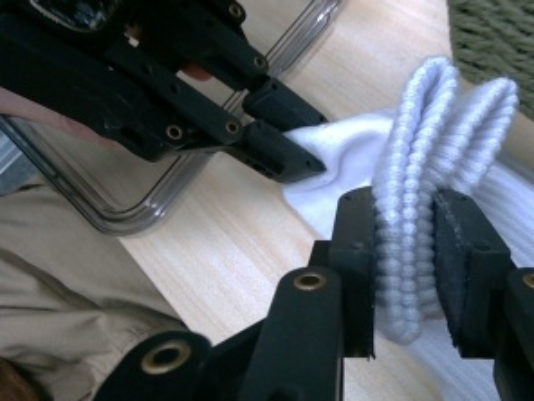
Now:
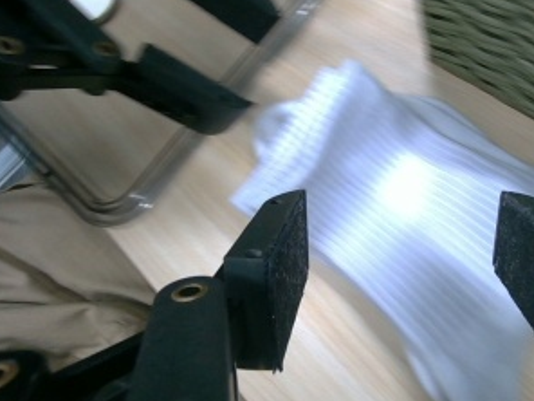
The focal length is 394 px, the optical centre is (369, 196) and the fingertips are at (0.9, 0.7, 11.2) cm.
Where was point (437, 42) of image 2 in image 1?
[466, 56]
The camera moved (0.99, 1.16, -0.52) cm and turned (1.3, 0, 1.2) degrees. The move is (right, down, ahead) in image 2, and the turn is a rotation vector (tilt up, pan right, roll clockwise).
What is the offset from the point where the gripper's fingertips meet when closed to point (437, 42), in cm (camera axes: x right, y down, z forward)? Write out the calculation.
In image 1: (466, 56)
Lens distortion: small
Without the rotation = (466, 56) rotated by (-1.3, 0, -1.2) degrees = (462, 64)
Parallax in x = 462 - 437 = 25 px
Pixels from centre = 462 - 369 = 93 px
Depth = (focal length * move right - pixels from centre * move ahead) / parallax = (394 * 0.99 - 93 * (-0.52)) / 25 = (390.06 - (-48.36)) / 25 = 438.42 / 25 = 17.5 cm
Right of the camera = (x - centre x) * depth / focal length = (437 - 369) * 17.5 / 394 = 3.0 cm
Down from the camera = (y - centre y) * depth / focal length = (42 - 196) * 17.5 / 394 = -6.8 cm
Offset = (right, down, depth) - fingertips = (3.0, -6.8, 17.5) - (0.9, 0.7, 11.2) = (2.1, -7.5, 6.3) cm
Between the fingers? no
